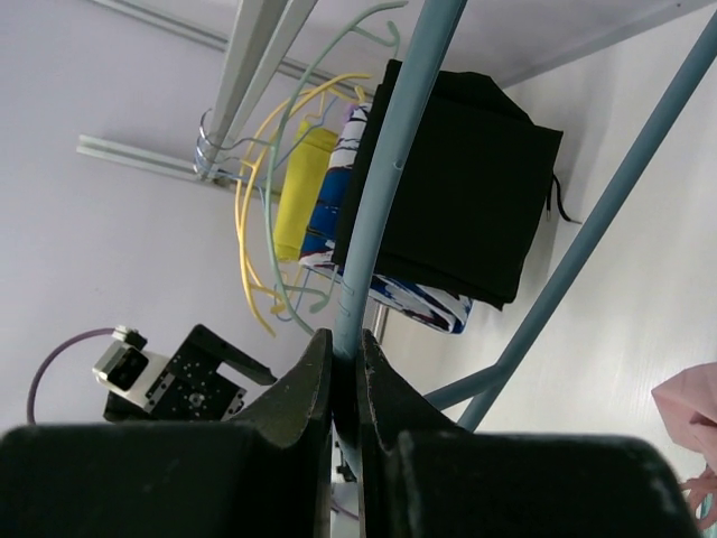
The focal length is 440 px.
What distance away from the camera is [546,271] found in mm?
647

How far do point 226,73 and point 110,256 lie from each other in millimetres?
752

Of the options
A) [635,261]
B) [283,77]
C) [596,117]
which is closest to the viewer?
[635,261]

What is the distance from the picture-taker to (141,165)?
872 mm

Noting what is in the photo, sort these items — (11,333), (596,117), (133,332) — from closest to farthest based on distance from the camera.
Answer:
(133,332) < (596,117) < (11,333)

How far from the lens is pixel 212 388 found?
1.653ft

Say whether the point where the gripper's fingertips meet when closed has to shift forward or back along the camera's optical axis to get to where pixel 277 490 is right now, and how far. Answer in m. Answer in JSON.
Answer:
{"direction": "back", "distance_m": 0.104}

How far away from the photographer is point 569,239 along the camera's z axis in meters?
0.618

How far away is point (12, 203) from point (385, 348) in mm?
821

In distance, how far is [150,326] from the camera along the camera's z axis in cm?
94.5

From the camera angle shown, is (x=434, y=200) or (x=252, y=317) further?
(x=252, y=317)

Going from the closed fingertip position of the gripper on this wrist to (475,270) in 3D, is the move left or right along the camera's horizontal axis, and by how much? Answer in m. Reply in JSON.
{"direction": "right", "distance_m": 0.155}

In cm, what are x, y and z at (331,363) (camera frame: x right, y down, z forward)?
(-0.7, 2.2, 10.8)

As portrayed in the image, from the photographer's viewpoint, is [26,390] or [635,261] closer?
[635,261]

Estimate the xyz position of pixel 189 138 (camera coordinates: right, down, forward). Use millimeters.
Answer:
(-354, -282, 918)

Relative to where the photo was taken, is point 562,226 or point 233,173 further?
point 233,173

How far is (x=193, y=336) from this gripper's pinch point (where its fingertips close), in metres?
0.391

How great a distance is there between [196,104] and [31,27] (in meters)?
0.301

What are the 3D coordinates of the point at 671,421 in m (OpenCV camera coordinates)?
(0.248, 0.118, 0.343)

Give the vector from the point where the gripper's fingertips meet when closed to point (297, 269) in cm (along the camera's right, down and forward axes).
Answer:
(-14.0, -2.8, 89.2)

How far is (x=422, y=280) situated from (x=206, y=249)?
1.915ft

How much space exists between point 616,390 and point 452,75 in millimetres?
427

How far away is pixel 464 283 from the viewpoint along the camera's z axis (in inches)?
22.28

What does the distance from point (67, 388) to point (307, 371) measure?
1.019 metres

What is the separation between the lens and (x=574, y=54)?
0.684m

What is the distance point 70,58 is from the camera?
82.4 centimetres

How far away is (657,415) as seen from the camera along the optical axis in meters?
0.466
